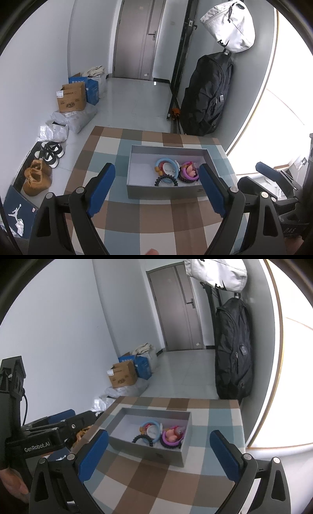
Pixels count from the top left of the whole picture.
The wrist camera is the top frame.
* **the black backpack at (207, 98) camera depth:** 47.8 cm
* **est. distance the grey open box at (166, 191) to the black backpack at (207, 98):** 43.4 cm
* **farther item, the checkered tablecloth at (156, 219) vs the surface at (244, 146):** The surface at (244, 146)
* **the surface at (182, 86) ↔ the checkered tablecloth at (156, 219) distance:** 135.9 cm
* **the grey open box at (166, 191) camera distance:** 19.4 cm
* **camera range gap the surface at (182, 86) over the surface at (94, 125):** 29.6 cm
* **the surface at (142, 163) depth value:** 28.3 cm
